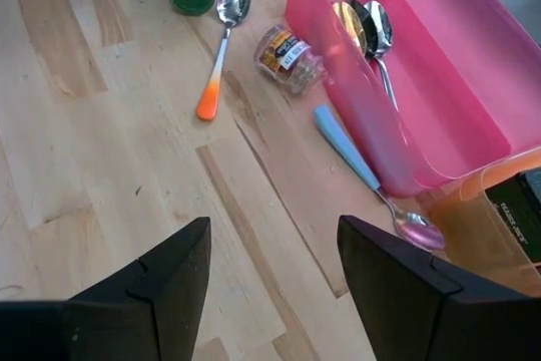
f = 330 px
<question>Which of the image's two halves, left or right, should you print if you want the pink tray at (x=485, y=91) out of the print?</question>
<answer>left</answer>
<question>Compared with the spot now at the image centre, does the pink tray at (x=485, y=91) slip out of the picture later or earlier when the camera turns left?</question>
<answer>earlier</answer>
